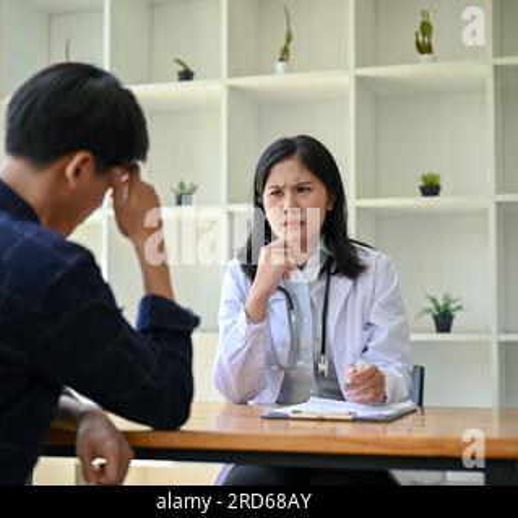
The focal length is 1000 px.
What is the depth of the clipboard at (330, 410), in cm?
188.0
